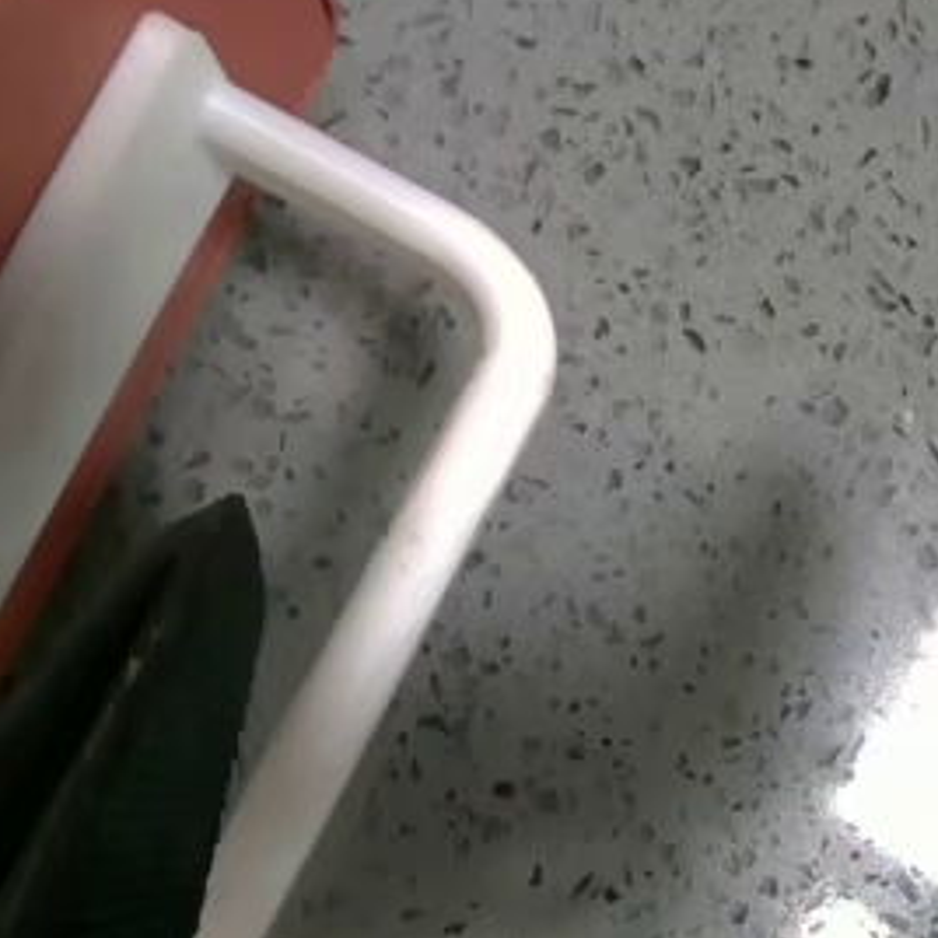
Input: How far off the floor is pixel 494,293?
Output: 1.8 inches
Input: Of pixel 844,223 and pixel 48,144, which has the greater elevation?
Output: pixel 48,144
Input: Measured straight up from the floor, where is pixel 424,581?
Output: 1.7 inches
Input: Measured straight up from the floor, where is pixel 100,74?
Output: 2.3 inches
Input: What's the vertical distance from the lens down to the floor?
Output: 6.9 inches
